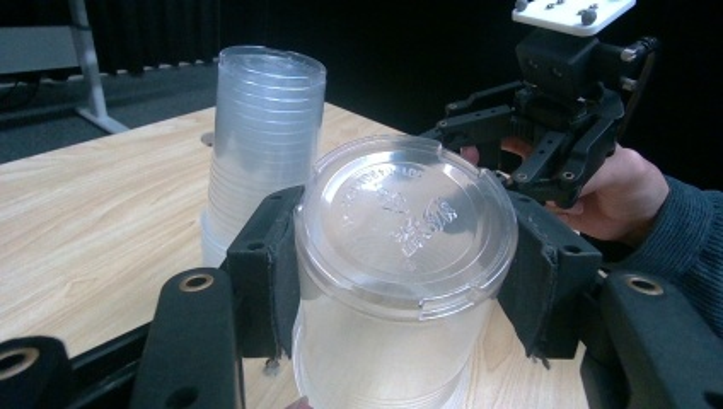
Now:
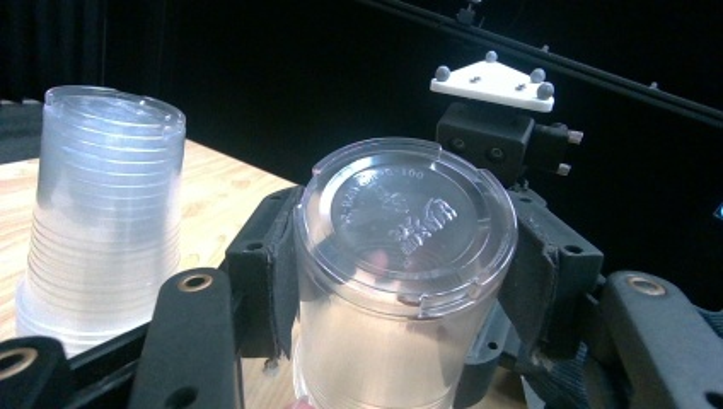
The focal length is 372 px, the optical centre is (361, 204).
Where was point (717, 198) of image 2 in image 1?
out of view
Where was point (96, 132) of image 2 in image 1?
[257, 85]
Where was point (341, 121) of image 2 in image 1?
[446, 66]
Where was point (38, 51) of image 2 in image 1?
[169, 18]
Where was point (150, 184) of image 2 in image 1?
[298, 131]
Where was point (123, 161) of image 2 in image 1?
[278, 110]
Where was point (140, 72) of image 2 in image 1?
[252, 28]
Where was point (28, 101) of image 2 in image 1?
[164, 64]
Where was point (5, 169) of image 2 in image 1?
[165, 123]
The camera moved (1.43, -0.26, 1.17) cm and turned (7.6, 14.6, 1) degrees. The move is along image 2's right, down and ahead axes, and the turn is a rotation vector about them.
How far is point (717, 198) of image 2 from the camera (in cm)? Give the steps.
In image 1: out of view, so can't triangulate
Depth ≈ 80.1 cm
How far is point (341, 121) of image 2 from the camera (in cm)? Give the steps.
In image 1: (446, 66)
Lens distortion: small
Without the rotation = (446, 66) rotated by (-7.6, -14.6, -1) degrees = (346, 122)
Disparity in x = 346 - 341 = 5 px, too small to triangulate
Depth ≈ 101.7 cm
